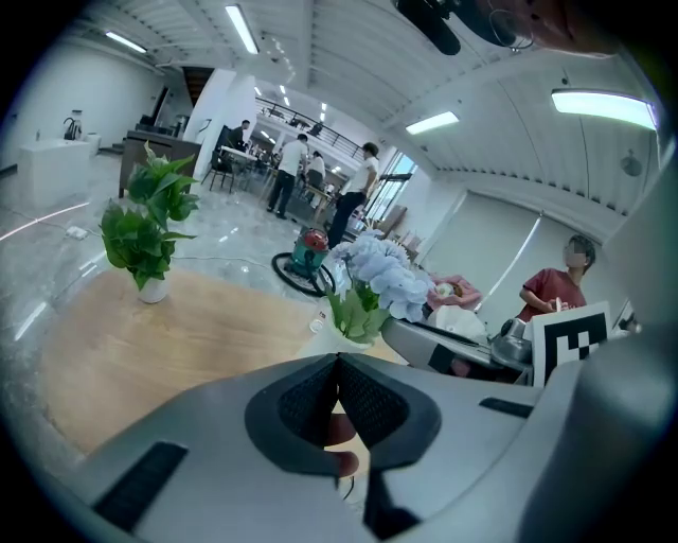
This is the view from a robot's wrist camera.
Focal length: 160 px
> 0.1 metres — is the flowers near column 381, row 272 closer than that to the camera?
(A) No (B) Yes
A
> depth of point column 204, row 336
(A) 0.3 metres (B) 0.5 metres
A
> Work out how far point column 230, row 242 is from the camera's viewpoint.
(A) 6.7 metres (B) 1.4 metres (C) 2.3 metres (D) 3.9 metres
B
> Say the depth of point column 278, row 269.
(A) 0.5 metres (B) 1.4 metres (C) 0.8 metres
B
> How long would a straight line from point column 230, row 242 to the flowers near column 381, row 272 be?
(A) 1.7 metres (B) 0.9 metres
A
